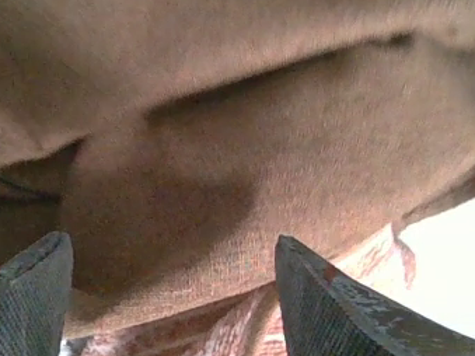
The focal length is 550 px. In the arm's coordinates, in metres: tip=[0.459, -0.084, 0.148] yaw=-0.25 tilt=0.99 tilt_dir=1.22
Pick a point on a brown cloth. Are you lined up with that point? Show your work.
Brown cloth: pixel (229, 45)
Going straight down, the gripper lands at: (132, 244)
Offset right in the image ≈ 0.038 m
Offset up in the image ≈ 0.083 m
Image right, in the arm's axes = (cos(yaw), sin(yaw)) = (cos(-0.25), sin(-0.25)) = (0.969, -0.247)
Image up, in the arm's axes = (-sin(yaw), cos(yaw)) = (0.247, 0.969)
Move = offset right * image right + offset up * image up = 0.038 * (0.969, -0.247) + 0.083 * (0.247, 0.969) = (0.057, 0.071) m
New position = tip + move = (0.459, -0.084) + (0.057, 0.071) = (0.516, -0.013) m
Length of the move = sqrt(0.057^2 + 0.071^2) = 0.091 m
Lined up (within 0.02 m)? 0.091 >= 0.02, so no
